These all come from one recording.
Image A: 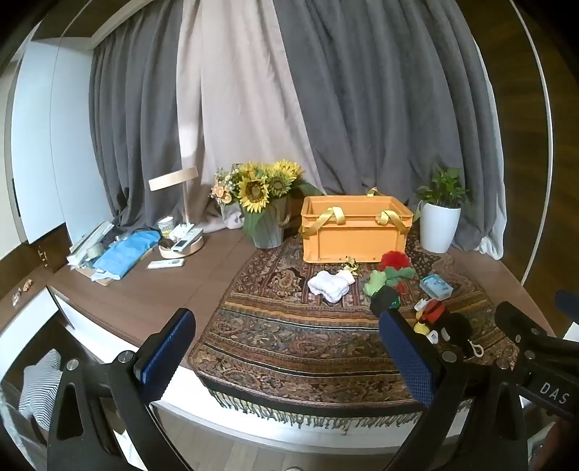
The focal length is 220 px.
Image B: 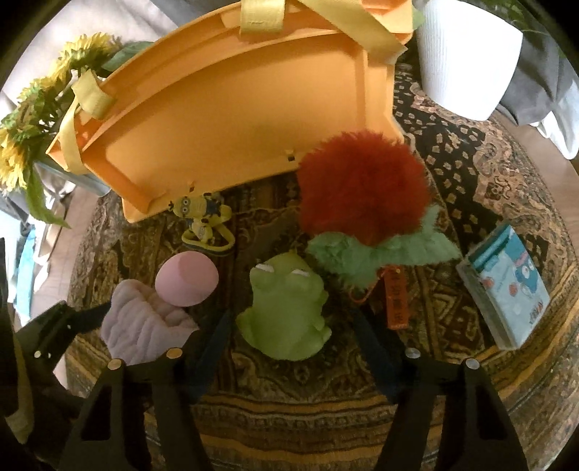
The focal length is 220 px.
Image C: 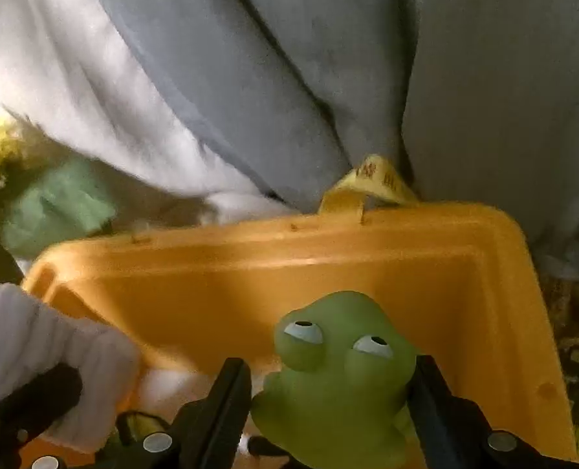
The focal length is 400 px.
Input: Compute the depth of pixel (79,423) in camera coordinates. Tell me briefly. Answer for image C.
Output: About 13.0cm.
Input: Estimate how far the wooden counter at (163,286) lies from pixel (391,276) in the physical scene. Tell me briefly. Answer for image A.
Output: They're about 60.0cm apart.
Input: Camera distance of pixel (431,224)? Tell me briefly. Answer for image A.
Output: Around 55.9cm.
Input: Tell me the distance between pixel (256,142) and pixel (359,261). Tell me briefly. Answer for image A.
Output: Best guess: 52.4cm.
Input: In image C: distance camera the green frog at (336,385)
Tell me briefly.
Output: I'd say 9.5cm.
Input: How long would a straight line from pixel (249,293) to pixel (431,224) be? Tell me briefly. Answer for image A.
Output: Somewhere around 54.6cm.
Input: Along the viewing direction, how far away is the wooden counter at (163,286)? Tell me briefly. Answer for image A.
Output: It's 55.9cm away.
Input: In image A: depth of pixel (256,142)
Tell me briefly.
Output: Looks like 71.9cm.
